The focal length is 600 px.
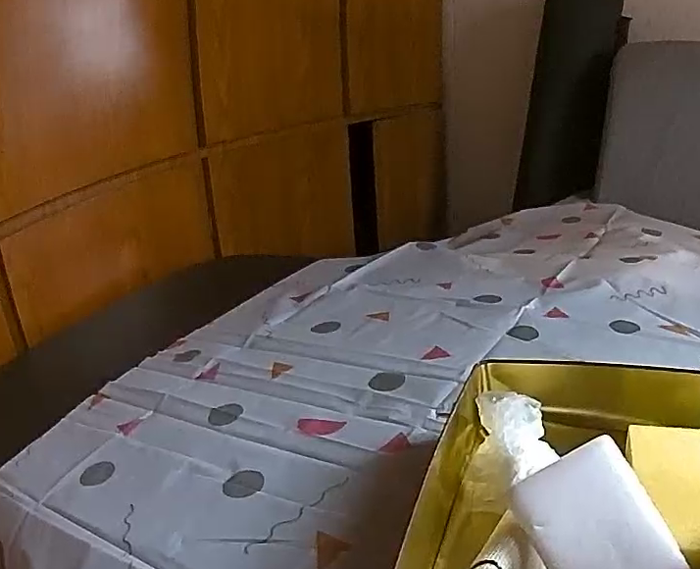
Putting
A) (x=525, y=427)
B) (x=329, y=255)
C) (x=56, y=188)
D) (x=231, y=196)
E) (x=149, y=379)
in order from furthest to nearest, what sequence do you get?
(x=329, y=255) → (x=231, y=196) → (x=56, y=188) → (x=149, y=379) → (x=525, y=427)

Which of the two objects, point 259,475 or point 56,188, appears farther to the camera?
point 56,188

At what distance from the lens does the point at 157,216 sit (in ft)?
3.103

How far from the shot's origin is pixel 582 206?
0.942 metres

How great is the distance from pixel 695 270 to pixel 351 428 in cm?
46.4

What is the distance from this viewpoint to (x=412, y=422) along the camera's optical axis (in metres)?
0.426

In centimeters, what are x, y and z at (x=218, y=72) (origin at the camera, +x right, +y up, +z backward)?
(-23.9, 37.4, -98.9)

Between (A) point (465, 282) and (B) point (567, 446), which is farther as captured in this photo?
(A) point (465, 282)

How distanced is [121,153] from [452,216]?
98.5cm

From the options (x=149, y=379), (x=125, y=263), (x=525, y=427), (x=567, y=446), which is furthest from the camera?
(x=125, y=263)

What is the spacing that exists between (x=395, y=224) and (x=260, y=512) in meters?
1.110

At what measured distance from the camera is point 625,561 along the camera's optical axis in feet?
0.717

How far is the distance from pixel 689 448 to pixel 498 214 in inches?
51.23

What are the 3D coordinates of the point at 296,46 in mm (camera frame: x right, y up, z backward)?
(-124, 467, -1117)

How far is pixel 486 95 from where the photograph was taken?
1.485 m

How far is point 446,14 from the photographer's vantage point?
1.475m

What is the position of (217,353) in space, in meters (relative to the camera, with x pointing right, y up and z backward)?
(-0.133, -0.063, -0.594)

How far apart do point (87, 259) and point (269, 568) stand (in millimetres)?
675

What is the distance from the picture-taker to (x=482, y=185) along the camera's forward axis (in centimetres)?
156.1

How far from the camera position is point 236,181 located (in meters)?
1.067

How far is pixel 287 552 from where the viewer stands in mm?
316

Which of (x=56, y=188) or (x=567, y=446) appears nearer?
(x=567, y=446)

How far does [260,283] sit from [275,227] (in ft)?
1.191
